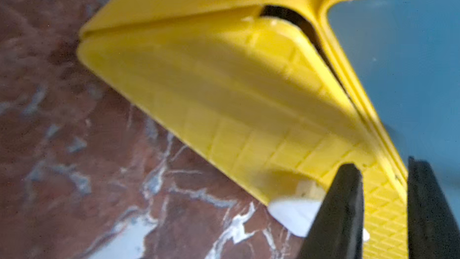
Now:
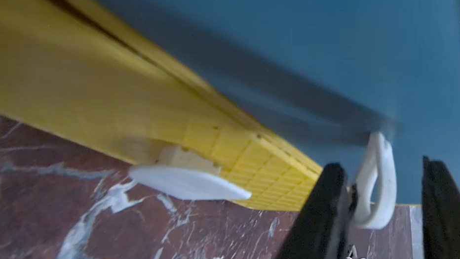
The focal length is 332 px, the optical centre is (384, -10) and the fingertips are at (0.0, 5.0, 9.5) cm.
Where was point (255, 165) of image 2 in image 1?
[371, 207]
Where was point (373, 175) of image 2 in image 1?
out of view
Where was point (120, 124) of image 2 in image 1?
[277, 156]
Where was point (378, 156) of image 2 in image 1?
out of view
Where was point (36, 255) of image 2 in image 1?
out of view
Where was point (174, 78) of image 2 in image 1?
[360, 117]
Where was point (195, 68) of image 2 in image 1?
[380, 109]
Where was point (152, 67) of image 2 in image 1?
[350, 106]
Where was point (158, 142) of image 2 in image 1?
[299, 175]
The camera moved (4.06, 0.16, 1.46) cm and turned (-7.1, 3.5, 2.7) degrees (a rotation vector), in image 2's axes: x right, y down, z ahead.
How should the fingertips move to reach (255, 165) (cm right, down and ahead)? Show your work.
In image 1: (371, 207)
Lens distortion: small
Corrected for the turn = (371, 207) rotated by (7.1, -3.5, -2.7) degrees = (361, 154)
Shift in x = 361 − 255 = 106 px
Pixels from centre = 361 − 384 = -23 px
Depth = (focal length × move right − pixels from centre × move ahead) / shift = (332 × 4.06 − (-23) × 1.46) / 106 = (1347.92 − (-33.58)) / 106 = 1381.5 / 106 = 13.0 cm
Right of the camera ≈ -5.1 cm
Down from the camera ≈ 6.4 cm
Offset = (right, down, depth) − fingertips = (-5.1, 6.4, 13.0) − (0.0, 5.0, 9.5) = (-5.1, 1.4, 3.5) cm
If I closed now, would that point be between the fingertips? no
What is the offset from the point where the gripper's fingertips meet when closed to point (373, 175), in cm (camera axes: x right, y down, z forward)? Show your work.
In image 1: out of view, so can't triangulate
Depth ≈ 9.1 cm
Right of the camera ≈ -0.3 cm
Down from the camera ≈ 4.7 cm
Offset = (right, down, depth) − fingertips = (-0.3, 4.7, 9.1) − (0.0, 5.0, 9.5) = (-0.3, -0.3, -0.4) cm
If I closed now, would that point be between the fingertips? yes
